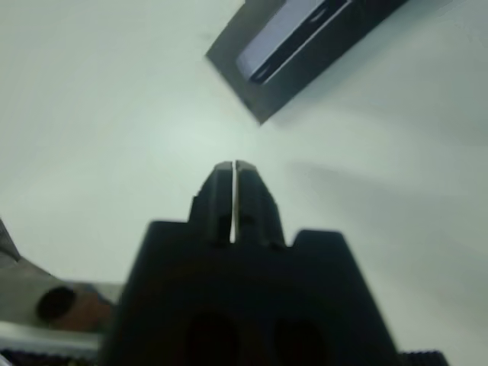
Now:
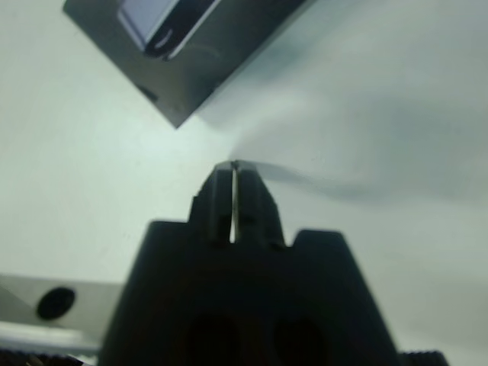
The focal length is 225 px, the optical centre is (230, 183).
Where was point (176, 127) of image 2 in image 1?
[260, 124]
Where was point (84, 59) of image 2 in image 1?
[203, 83]
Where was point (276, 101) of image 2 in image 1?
[326, 107]
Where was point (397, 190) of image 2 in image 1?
[418, 171]
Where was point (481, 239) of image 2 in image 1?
out of view
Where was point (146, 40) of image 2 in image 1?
[251, 74]
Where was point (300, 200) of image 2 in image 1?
[341, 178]
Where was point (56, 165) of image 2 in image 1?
[170, 150]
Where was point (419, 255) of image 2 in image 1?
[441, 228]
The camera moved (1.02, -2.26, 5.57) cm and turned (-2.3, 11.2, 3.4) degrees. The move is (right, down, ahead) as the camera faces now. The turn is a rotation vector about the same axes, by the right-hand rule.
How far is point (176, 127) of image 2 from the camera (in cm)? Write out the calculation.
Match in image 1: (260, 124)
Lens distortion: small
Without the rotation = (260, 124) rotated by (2.3, -11.2, -3.4) degrees = (212, 114)
Parallax in x = 212 - 176 = 36 px
Pixels from centre = 212 - 230 = -18 px
Depth = (focal length * move right - pixels from centre * move ahead) / parallax = (225 * 1.02 - (-18) * 5.57) / 36 = (229.5 - (-100.26)) / 36 = 329.76 / 36 = 9.2 cm
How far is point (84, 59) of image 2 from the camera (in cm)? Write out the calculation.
Match in image 1: (203, 83)
Lens distortion: small
Without the rotation = (203, 83) rotated by (2.3, -11.2, -3.4) degrees = (149, 70)
Parallax in x = 149 - 84 = 65 px
Pixels from centre = 149 - 230 = -81 px
Depth = (focal length * move right - pixels from centre * move ahead) / parallax = (225 * 1.02 - (-81) * 5.57) / 65 = (229.5 - (-451.17)) / 65 = 680.67 / 65 = 10.5 cm
